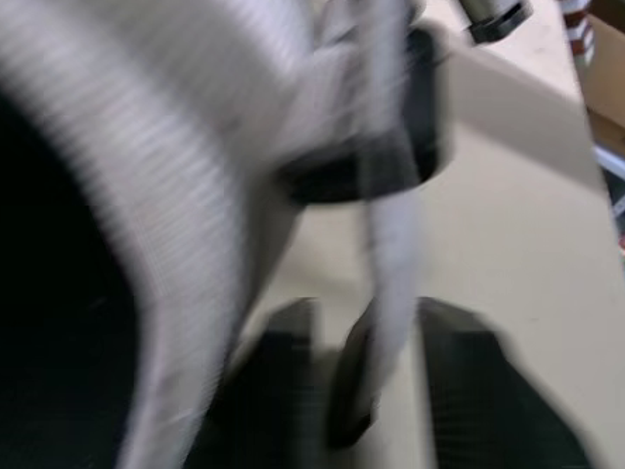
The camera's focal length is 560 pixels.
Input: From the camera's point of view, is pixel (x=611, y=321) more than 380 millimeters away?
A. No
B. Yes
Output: A
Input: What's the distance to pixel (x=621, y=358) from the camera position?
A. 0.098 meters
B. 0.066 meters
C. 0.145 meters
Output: C
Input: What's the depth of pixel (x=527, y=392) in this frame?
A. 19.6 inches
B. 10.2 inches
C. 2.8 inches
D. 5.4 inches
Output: C
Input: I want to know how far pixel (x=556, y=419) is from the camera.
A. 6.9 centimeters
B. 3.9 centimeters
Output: A
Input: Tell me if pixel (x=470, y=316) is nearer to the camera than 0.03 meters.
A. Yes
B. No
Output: B
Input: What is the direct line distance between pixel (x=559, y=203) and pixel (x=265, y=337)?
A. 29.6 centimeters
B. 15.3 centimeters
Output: B
